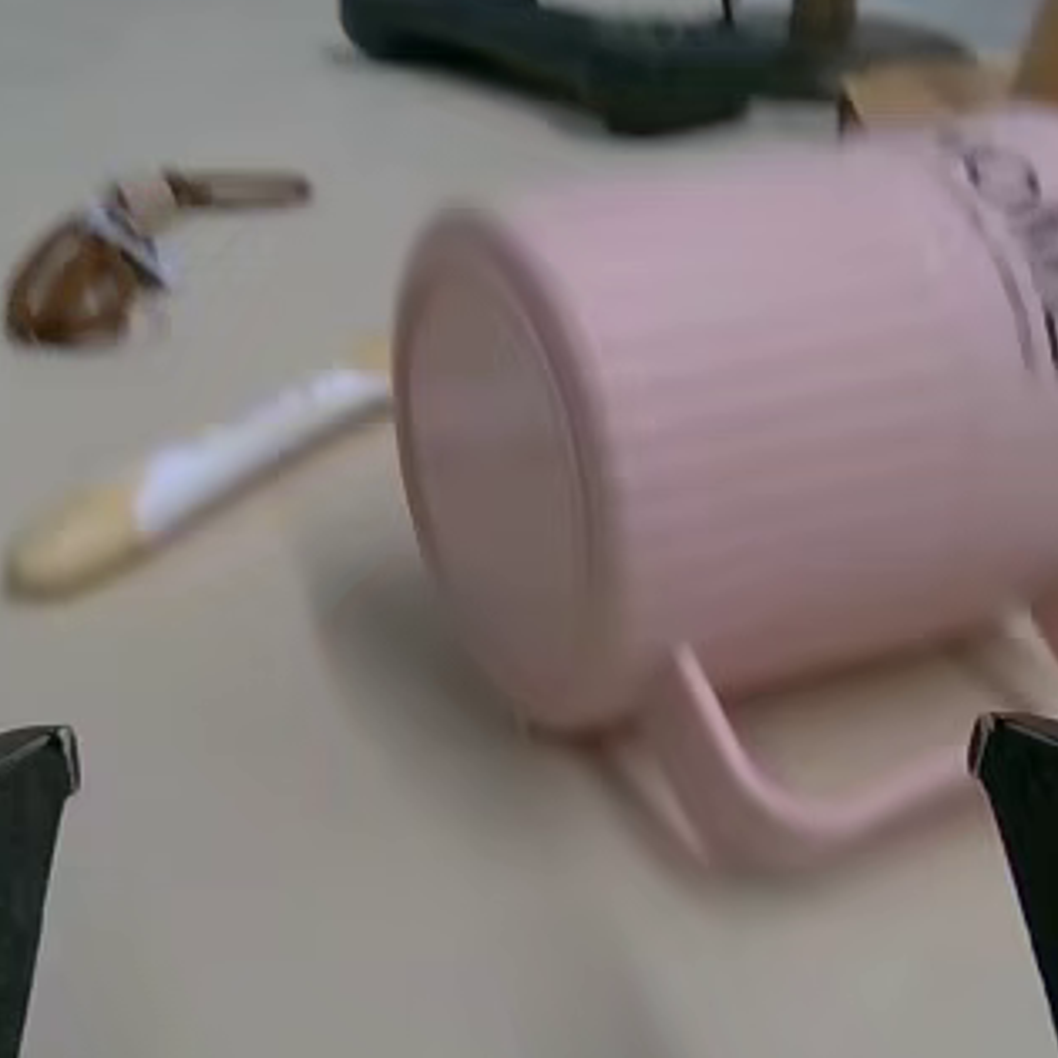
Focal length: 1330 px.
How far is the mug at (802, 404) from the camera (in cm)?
18.5
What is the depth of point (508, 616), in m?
0.19
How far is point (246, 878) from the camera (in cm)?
18.0
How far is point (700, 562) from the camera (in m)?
0.17
